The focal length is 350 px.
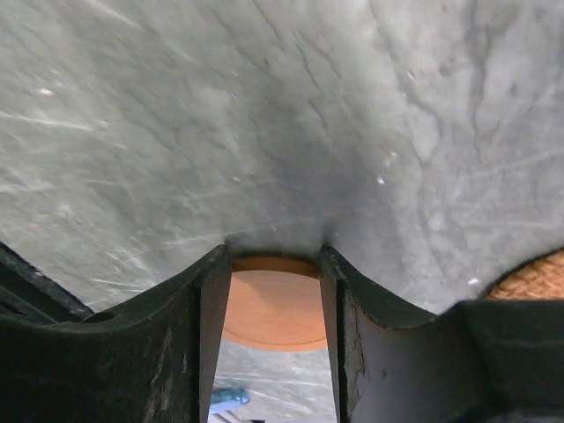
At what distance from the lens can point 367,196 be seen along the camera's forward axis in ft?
0.409

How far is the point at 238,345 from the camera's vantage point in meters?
0.230

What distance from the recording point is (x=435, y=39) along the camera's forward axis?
8.5cm

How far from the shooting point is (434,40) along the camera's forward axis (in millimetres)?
85

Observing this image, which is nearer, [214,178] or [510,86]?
[510,86]

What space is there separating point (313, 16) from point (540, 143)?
0.255ft

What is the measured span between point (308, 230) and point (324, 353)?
0.418 feet

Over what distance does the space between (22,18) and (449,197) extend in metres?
0.137

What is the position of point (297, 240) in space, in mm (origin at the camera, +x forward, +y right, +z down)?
(145, 4, 13)

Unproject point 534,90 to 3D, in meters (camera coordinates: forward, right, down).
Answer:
(0.092, 0.066, -0.032)

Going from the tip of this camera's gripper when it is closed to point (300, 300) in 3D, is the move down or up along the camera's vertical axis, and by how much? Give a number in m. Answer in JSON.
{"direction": "down", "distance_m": 0.028}

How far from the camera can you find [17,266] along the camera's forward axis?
0.586 feet

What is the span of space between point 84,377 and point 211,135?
0.077 metres

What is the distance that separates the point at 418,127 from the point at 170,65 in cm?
7.3

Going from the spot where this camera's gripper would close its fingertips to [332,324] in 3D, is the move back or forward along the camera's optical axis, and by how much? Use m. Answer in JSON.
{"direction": "back", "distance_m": 0.035}

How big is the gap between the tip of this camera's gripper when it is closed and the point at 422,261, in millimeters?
61

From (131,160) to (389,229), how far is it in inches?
3.90

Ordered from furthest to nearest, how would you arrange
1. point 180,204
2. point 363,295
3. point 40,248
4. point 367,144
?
point 40,248 > point 180,204 > point 367,144 > point 363,295

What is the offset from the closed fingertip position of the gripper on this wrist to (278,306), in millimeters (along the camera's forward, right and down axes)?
(25, -2, 32)

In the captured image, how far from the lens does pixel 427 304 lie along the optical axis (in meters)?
0.176

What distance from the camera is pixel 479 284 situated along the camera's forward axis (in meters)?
0.159

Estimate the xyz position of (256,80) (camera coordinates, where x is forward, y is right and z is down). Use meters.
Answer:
(0.096, -0.009, -0.036)

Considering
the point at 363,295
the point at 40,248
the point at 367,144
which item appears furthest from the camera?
the point at 40,248

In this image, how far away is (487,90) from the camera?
9.3 cm

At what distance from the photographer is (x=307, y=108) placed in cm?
10.1

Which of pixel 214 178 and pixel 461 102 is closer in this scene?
pixel 461 102

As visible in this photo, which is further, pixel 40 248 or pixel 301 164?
pixel 40 248
